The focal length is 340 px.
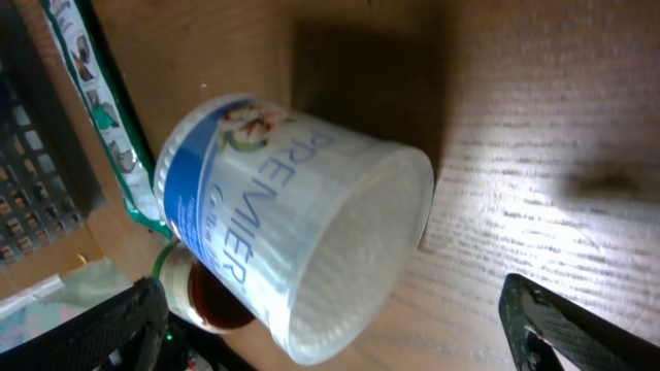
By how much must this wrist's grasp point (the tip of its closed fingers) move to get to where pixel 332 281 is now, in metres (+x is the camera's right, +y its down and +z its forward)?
(0.002, -0.006, 0.005)

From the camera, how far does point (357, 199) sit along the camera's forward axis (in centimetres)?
9.3

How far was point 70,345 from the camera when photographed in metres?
0.061

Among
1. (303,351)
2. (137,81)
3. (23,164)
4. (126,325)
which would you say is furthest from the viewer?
(23,164)

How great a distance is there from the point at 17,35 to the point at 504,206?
2.061 feet

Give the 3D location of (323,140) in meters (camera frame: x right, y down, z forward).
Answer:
(-0.001, -0.014, 0.106)

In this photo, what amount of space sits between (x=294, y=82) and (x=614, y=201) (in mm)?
131

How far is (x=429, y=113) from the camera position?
4.84 inches

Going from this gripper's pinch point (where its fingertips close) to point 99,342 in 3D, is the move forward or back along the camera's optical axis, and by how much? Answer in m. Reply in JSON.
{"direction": "back", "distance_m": 0.026}

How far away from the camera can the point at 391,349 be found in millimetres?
198

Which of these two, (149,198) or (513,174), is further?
(149,198)

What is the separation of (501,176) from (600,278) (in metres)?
0.044

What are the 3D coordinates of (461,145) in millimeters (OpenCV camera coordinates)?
(48, -14, 120)

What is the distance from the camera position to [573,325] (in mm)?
67

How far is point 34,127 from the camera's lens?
479 mm

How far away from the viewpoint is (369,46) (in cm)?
12.8

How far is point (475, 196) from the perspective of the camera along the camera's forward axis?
124mm

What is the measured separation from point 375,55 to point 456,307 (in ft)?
0.379

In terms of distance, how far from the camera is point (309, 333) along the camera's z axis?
101 mm

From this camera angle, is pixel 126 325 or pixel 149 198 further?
pixel 149 198

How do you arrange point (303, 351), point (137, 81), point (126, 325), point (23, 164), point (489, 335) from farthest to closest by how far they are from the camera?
point (23, 164)
point (137, 81)
point (489, 335)
point (303, 351)
point (126, 325)

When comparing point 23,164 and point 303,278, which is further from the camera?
point 23,164

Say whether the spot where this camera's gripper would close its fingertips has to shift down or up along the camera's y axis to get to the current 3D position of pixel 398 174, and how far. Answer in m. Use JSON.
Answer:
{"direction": "up", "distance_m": 0.038}

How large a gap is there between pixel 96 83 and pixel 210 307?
0.804 ft

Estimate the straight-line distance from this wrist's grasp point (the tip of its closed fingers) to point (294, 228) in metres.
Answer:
0.025

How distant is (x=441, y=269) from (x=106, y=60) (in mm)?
332

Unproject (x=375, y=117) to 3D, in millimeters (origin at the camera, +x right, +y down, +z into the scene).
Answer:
(20, -27, 139)
